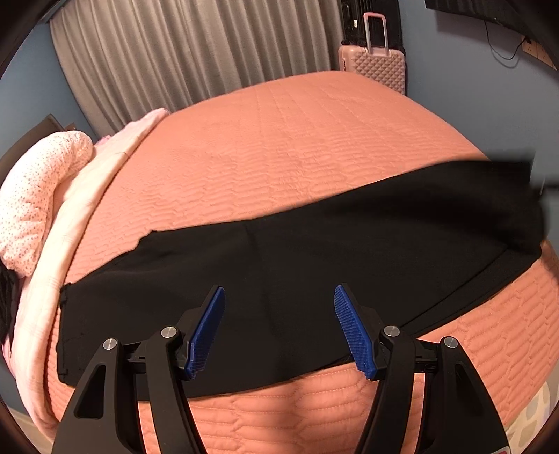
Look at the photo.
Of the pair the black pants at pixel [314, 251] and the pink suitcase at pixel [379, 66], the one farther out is the pink suitcase.
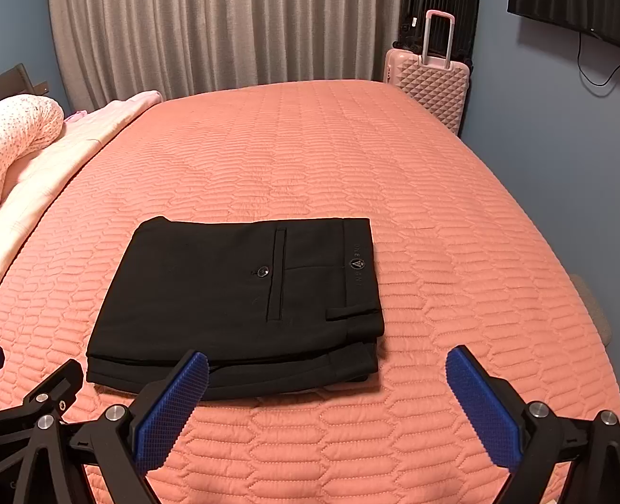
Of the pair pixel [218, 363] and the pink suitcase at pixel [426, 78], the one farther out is the pink suitcase at pixel [426, 78].
